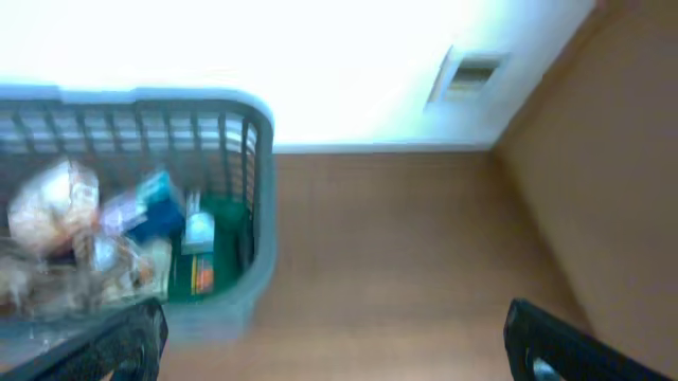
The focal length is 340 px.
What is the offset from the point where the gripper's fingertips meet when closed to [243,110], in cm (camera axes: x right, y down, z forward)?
(-12.4, -14.1, 36.5)

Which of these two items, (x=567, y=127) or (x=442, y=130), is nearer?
(x=567, y=127)

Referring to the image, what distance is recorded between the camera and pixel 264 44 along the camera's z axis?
23.50 inches

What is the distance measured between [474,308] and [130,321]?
63.3 centimetres

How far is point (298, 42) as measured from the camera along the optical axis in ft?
1.969

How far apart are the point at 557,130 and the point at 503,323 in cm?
40.5

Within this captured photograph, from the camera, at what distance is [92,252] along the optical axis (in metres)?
0.461

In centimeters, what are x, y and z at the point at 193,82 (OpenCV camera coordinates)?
(-26.6, -20.2, 63.9)

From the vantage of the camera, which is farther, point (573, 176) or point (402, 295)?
point (573, 176)

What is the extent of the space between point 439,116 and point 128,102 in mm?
609

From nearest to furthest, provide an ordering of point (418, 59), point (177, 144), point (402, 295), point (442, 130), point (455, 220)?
1. point (177, 144)
2. point (402, 295)
3. point (418, 59)
4. point (455, 220)
5. point (442, 130)

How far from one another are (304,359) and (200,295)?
19.8 cm

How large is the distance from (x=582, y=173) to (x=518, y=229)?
0.162 m

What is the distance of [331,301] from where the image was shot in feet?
1.936

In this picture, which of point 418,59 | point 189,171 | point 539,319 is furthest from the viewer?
point 418,59

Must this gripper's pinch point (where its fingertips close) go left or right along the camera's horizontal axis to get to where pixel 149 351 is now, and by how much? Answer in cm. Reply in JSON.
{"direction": "left", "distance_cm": 4.7}

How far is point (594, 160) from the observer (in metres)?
0.621

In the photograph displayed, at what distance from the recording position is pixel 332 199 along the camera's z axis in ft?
2.363

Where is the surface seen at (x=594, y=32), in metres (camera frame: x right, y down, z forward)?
(0.471, -0.287, 0.619)

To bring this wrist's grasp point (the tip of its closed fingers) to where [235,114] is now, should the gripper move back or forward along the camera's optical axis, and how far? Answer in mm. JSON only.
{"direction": "forward", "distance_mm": 373}

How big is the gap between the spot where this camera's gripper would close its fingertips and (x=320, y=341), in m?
0.500

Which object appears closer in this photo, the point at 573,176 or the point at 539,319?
the point at 539,319

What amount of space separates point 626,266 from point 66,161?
0.895m

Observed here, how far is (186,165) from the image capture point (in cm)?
53.8

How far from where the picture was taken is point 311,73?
2.147 ft

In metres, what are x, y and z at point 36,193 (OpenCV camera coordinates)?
(-0.413, 0.005, 0.470)

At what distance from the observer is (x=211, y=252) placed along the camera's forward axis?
1.598ft
